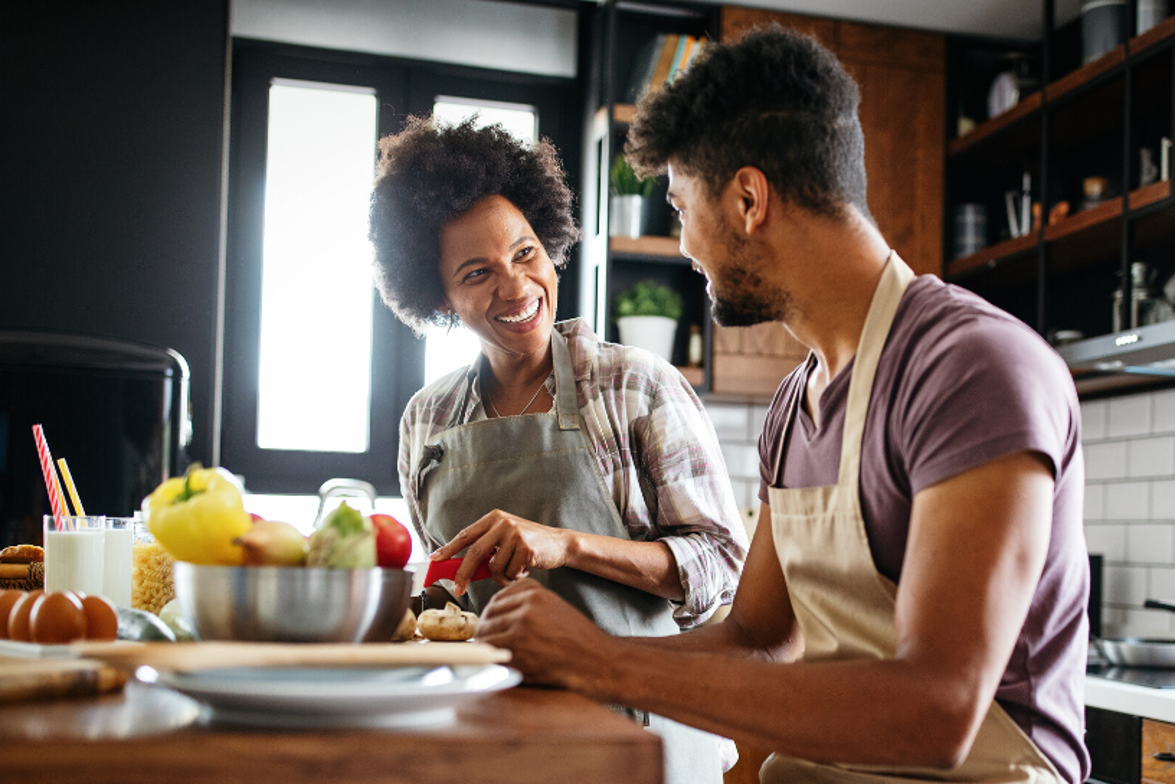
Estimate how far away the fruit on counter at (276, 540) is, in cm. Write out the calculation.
Opposite edges: (233, 542), (309, 543)
Real span ≈ 5.8 cm
Span in the image = √((309 - 233)² + (543 - 542)²) = 76 px
Focal length ≈ 1170 px
Distance = focal length × real span / span in the image = 1170 × 5.8 / 76 = 89.3 cm
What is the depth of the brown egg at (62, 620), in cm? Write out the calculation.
Opposite edges: (29, 620), (87, 620)
Real span ≈ 5.1 cm
Span in the image = 87 - 29 = 58 px
Distance = focal length × real span / span in the image = 1170 × 5.1 / 58 = 102.9 cm
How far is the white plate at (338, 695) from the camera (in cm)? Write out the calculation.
Opposite edges: (154, 681), (522, 676)
Real span ≈ 21.8 cm
Span in the image = √((522 - 154)² + (681 - 676)²) = 368 px
Distance = focal length × real span / span in the image = 1170 × 21.8 / 368 = 69.3 cm
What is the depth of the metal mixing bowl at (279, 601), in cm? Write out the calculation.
Opposite edges: (176, 599), (411, 604)
Real span ≈ 17.5 cm
Span in the image = √((411 - 176)² + (604 - 599)²) = 235 px
Distance = focal length × real span / span in the image = 1170 × 17.5 / 235 = 87.1 cm
